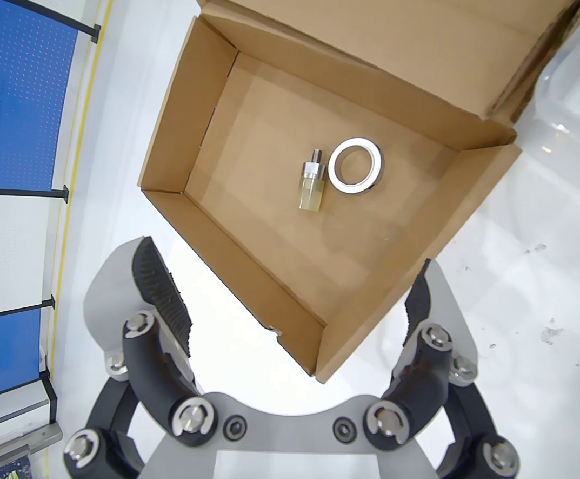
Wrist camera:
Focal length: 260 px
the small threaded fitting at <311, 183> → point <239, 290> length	12.7cm
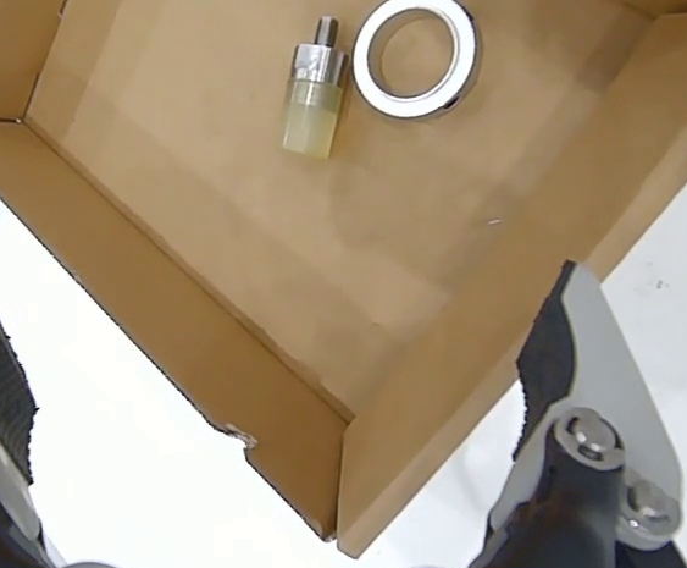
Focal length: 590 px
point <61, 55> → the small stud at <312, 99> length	18.1cm
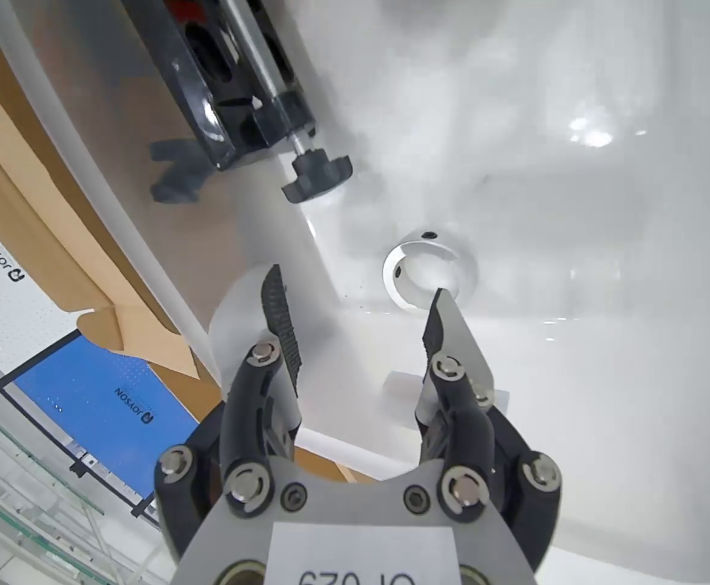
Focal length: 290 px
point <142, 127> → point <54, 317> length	231.2cm
